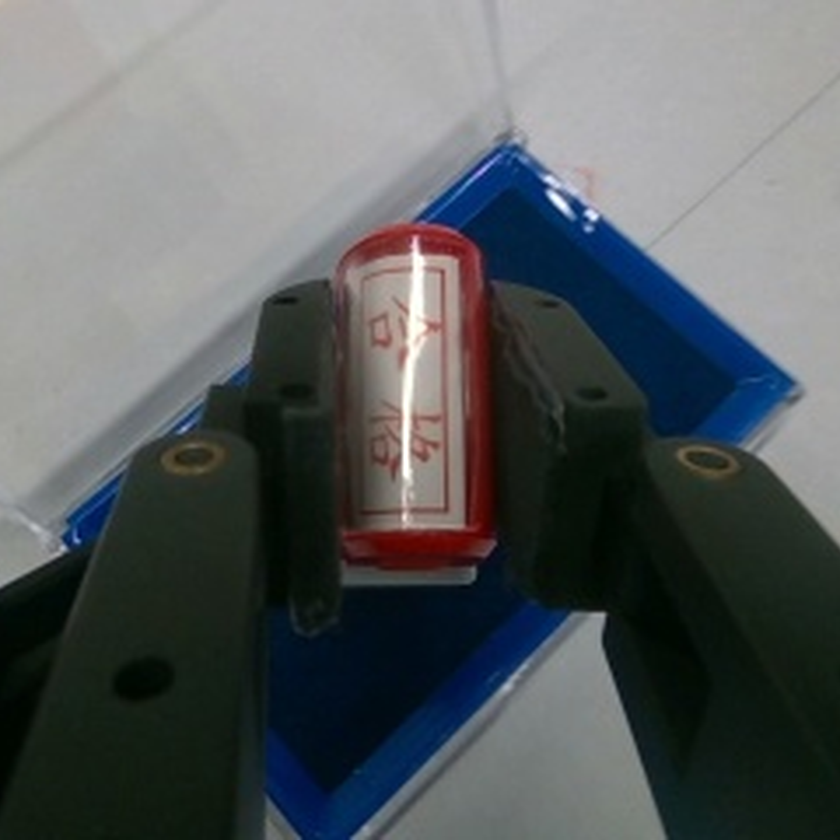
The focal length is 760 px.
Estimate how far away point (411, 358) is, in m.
0.104
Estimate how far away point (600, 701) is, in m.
0.156
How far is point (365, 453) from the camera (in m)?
0.103
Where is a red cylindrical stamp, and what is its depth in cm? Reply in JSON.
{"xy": [411, 281], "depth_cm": 10.6}
